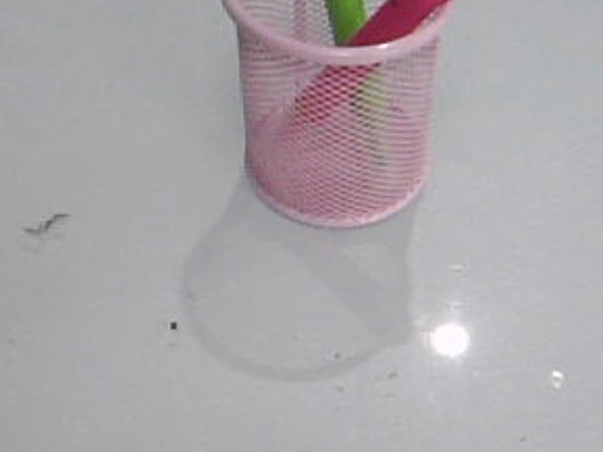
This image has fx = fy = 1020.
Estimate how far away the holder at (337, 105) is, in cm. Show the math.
Actual size ≈ 7.6 cm
Opposite edges: (239, 48), (433, 85)
Size in the image = √((433 − 239)² + (85 − 48)²) = 197 px
Depth = focal length × actual size ÷ size in the image = 1020 × 7.6 ÷ 197 = 39.4 cm
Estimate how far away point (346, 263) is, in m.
0.43
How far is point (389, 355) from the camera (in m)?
0.40
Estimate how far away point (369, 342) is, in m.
0.41
